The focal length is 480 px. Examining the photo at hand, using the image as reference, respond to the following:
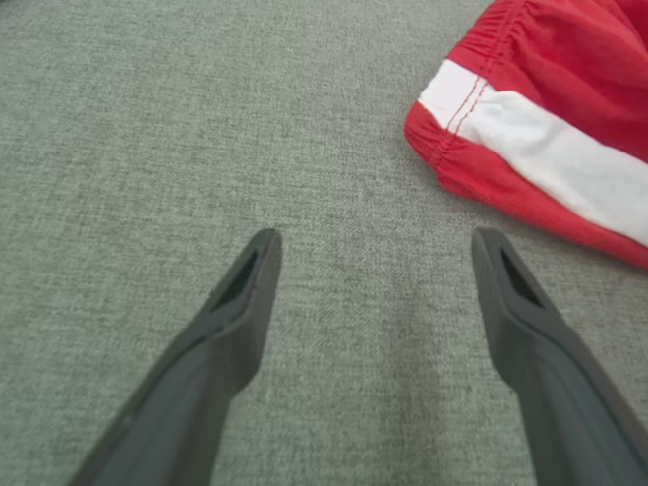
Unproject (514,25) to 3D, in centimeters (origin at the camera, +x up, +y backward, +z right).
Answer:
(6.8, -14.1, 5.9)

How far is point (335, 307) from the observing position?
0.430 ft

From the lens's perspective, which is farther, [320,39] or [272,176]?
[320,39]

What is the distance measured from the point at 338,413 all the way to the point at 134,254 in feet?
0.219

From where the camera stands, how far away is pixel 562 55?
0.138 metres

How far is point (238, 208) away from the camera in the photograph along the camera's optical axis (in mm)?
144

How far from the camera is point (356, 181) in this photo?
155mm

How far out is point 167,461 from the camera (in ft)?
0.215

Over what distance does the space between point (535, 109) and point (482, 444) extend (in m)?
0.095

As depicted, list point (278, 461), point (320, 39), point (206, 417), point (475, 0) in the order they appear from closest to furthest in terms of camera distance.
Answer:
point (206, 417)
point (278, 461)
point (320, 39)
point (475, 0)

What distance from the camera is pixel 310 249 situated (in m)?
0.139

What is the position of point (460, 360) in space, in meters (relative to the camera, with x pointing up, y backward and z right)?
(-0.031, -0.128, 0.036)

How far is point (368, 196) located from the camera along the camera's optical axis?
0.152 meters

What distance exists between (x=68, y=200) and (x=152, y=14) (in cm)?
9.9

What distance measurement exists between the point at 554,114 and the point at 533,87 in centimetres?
1.1

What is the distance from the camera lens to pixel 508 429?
0.398 feet

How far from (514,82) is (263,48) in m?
0.100

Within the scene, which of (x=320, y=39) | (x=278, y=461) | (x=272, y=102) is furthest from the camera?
(x=320, y=39)

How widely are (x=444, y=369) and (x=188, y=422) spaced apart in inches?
2.98

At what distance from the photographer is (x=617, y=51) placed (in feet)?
0.430

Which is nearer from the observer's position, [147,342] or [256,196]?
[147,342]

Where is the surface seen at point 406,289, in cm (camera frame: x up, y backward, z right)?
(-1.3, -13.6, 2.3)

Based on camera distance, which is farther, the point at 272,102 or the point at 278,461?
the point at 272,102
